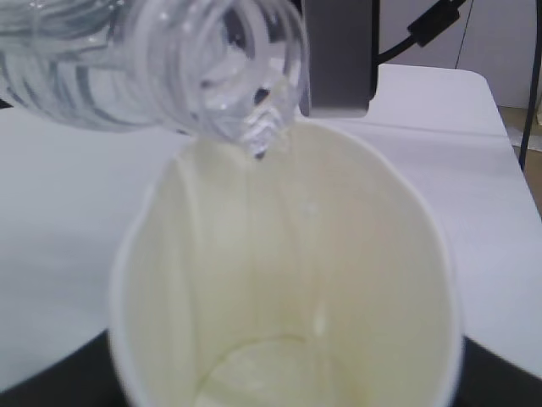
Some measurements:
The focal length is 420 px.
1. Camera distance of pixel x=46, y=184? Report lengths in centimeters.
Close to 33.8 cm.
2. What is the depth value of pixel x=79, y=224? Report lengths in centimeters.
The camera is 29.8 cm from pixel x=79, y=224.
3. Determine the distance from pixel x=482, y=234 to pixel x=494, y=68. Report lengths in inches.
Estimated: 63.5 in.
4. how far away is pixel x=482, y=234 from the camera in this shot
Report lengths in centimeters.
I'd say 28.5 cm.
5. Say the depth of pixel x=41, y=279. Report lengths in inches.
It's about 10.1 in away.
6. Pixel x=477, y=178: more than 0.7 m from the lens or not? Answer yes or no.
no
